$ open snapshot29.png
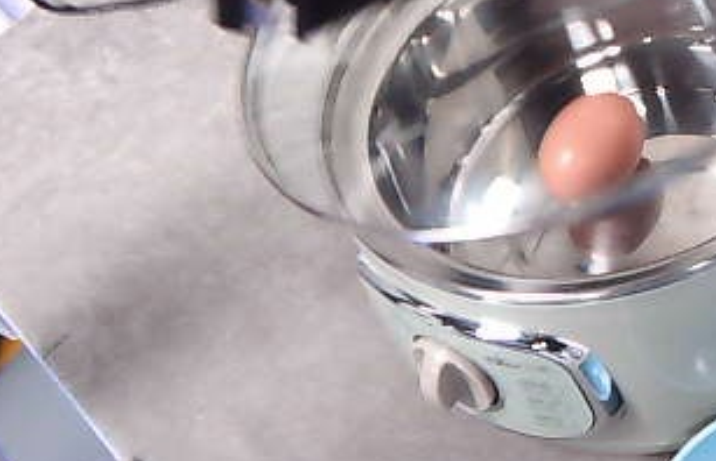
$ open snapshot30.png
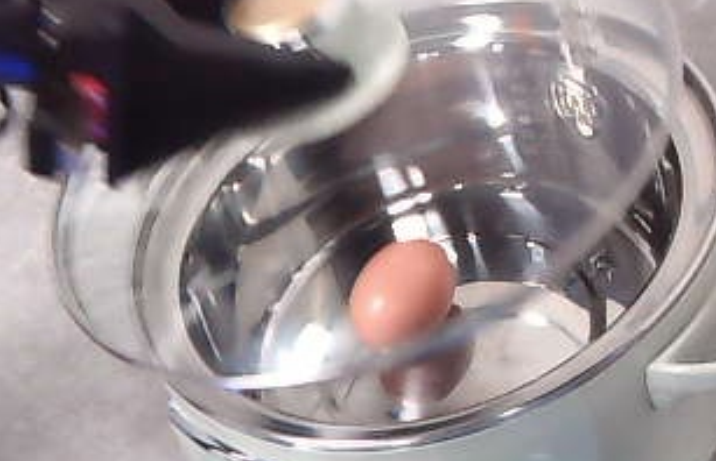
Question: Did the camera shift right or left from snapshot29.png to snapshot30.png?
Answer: Right.

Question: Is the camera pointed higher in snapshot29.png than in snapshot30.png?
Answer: No.

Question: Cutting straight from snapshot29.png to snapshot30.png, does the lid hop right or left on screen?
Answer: Left.

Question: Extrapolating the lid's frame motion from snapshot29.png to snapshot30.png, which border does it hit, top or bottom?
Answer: Bottom.

